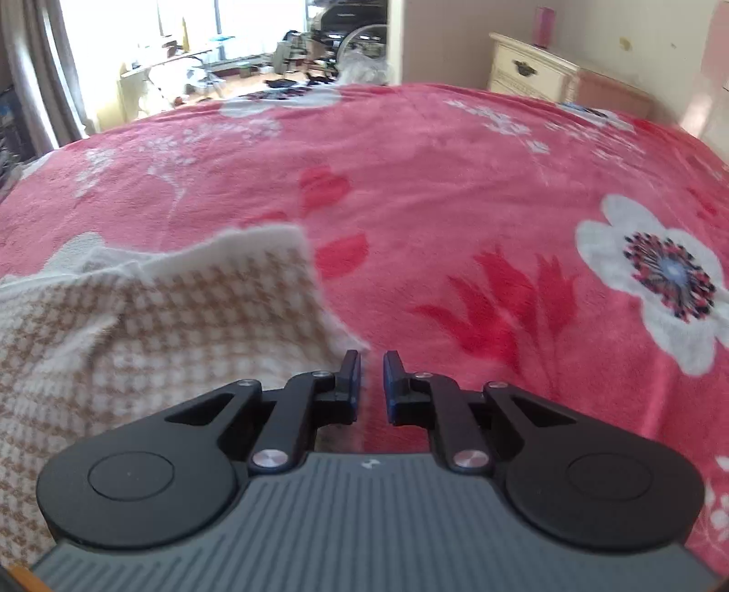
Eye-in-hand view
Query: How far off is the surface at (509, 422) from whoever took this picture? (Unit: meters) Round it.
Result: approximately 0.07 m
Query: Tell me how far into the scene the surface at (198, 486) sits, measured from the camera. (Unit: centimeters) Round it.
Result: approximately 5 cm
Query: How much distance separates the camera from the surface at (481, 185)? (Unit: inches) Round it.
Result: approximately 12 in
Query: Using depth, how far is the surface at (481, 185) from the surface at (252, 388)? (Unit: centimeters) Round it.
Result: approximately 30 cm
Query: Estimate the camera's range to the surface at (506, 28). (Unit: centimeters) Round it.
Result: approximately 105 cm
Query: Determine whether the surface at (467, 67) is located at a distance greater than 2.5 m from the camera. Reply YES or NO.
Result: NO
